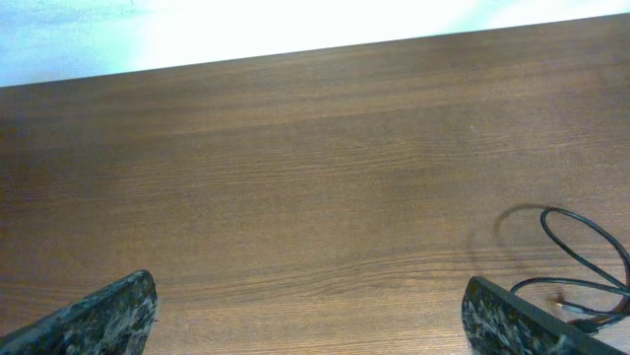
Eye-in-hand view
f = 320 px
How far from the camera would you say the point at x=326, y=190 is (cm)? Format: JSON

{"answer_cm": 48.8}

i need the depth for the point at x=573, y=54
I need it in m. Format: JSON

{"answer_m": 0.543}

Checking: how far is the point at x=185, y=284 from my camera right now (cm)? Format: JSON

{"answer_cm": 45.2}

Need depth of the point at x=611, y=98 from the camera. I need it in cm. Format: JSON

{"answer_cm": 50.7}

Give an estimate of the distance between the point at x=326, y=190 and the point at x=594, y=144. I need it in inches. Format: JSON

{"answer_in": 16.3}

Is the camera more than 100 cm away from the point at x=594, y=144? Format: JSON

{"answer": false}

